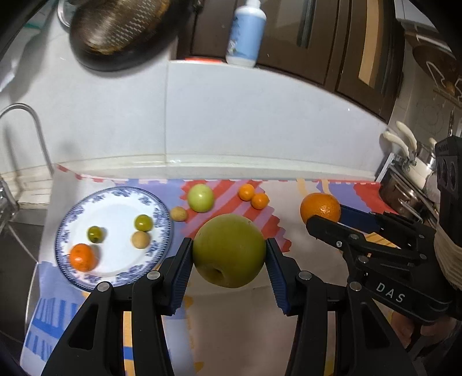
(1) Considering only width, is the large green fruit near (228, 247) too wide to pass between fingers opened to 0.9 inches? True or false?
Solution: true
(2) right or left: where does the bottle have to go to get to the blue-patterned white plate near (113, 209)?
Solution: left
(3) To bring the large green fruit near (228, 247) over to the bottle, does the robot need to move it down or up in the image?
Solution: up
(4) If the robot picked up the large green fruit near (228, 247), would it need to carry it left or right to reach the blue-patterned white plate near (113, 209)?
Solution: left
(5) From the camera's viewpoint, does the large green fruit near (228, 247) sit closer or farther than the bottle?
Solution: closer
